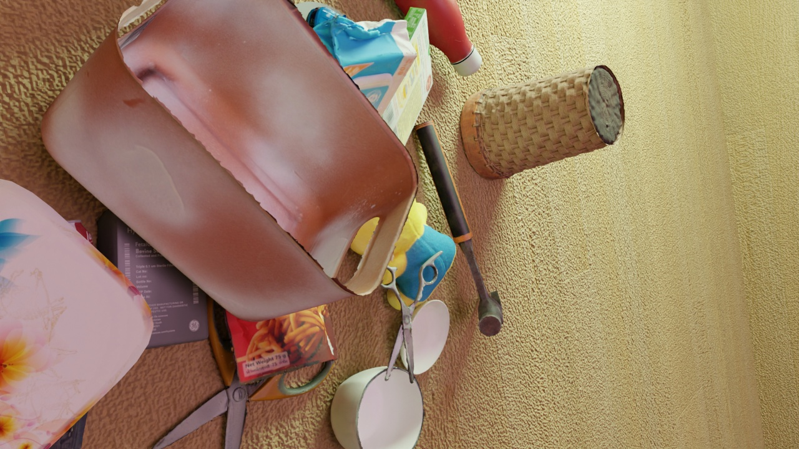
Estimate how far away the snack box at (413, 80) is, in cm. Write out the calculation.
Edges: (426, 12), (396, 135)
Actual size across the line of sight: about 16.8 cm
Size in pixels = sqrt((426 - 396)^2 + (135 - 12)^2) = 127 px
Focal length: about 570 px
Distance = focal length * actual size / size in pixels = 570 * 16.8 / 127 = 75.4 cm
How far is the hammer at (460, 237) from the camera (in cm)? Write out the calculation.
Edges: (427, 121), (495, 334)
Actual size across the line of sight: about 33.0 cm
Size in pixels = sqrt((495 - 427)^2 + (334 - 121)^2) = 224 px
Distance = focal length * actual size / size in pixels = 570 * 33.0 / 224 = 84.0 cm
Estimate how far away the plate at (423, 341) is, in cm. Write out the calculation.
Edges: (441, 301), (414, 374)
Actual size across the line of sight: about 10.6 cm
Size in pixels = sqrt((441 - 414)^2 + (374 - 301)^2) = 78 px
Distance = focal length * actual size / size in pixels = 570 * 10.6 / 78 = 77.5 cm
